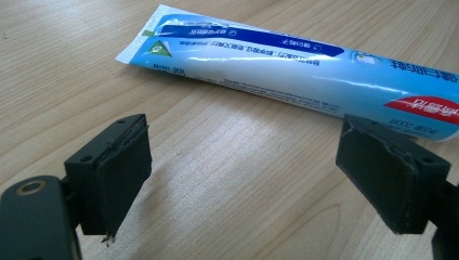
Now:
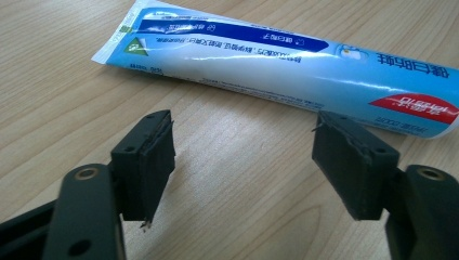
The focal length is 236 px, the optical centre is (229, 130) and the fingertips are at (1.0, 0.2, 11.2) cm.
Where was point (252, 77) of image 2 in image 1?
[273, 78]
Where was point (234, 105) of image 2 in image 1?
[252, 107]
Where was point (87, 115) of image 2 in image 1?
[108, 112]
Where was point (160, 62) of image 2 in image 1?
[184, 62]
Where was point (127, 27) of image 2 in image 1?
[149, 31]
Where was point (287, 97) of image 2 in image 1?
[304, 98]
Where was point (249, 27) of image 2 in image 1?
[269, 33]
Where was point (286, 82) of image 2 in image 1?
[305, 84]
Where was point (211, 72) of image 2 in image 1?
[233, 72]
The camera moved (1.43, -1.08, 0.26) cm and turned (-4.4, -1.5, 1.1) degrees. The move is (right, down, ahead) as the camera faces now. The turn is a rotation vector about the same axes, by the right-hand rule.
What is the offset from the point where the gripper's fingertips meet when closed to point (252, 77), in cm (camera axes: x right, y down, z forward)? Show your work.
In image 1: (273, 78)
Lens distortion: small
With the camera's turn undone = (273, 78) rotated by (4.4, 1.5, -1.1) degrees = (279, 57)
Disparity in x = 279 - 252 = 27 px
Pixels from centre = 279 - 229 = 50 px
Depth = (focal length * move right - pixels from centre * move ahead) / disparity = (236 * 1.43 - 50 * 0.26) / 27 = (337.48 - 13) / 27 = 324.48 / 27 = 12.0 cm
Right of the camera = (x - centre x) * depth / focal length = (252 - 229) * 12.0 / 236 = 1.2 cm
Down from the camera = (y - centre y) * depth / focal length = (77 - 130) * 12.0 / 236 = -2.7 cm
Offset = (right, down, depth) - fingertips = (1.2, -2.7, 12.0) - (1.0, 0.2, 11.2) = (0.2, -2.9, 0.8) cm
Between the fingers? no
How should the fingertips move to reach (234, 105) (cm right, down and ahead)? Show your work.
In image 1: (252, 107)
Lens distortion: small
With the camera's turn undone = (252, 107) rotated by (4.4, 1.5, -1.1) degrees = (258, 88)
Disparity in x = 258 - 234 = 24 px
Pixels from centre = 258 - 229 = 29 px
Depth = (focal length * move right - pixels from centre * move ahead) / disparity = (236 * 1.43 - 29 * 0.26) / 24 = (337.48 - 7.54) / 24 = 329.94 / 24 = 13.7 cm
Right of the camera = (x - centre x) * depth / focal length = (234 - 229) * 13.7 / 236 = 0.3 cm
Down from the camera = (y - centre y) * depth / focal length = (105 - 130) * 13.7 / 236 = -1.5 cm
Offset = (right, down, depth) - fingertips = (0.3, -1.5, 13.7) - (1.0, 0.2, 11.2) = (-0.7, -1.7, 2.5) cm
Between the fingers? no
